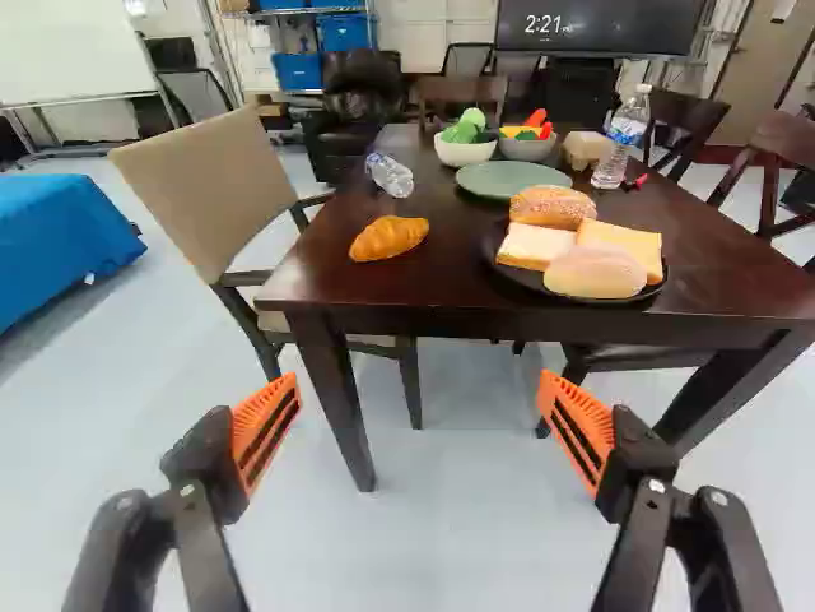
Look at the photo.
Q1. What's the minimum gripper opening that fits around the golden croissant in millimeters?
A1. 61 mm

Q2. what is distance of the green plate at column 493, row 179 to the camera
Report lengths in millimeters.
A2. 710 mm

Q3. Estimate, in the real 3D scene, the distance from the white bowl at column 453, row 153 to the black plate at column 530, row 279. Report lengths in millimeters.
A3. 511 mm

Q4. How far from the golden croissant at column 391, row 235 is the green plate at column 493, row 179 in millimeters?
A4. 398 mm

Q5. camera to the golden croissant distance pls
Report lengths in millimeters.
A5. 441 mm

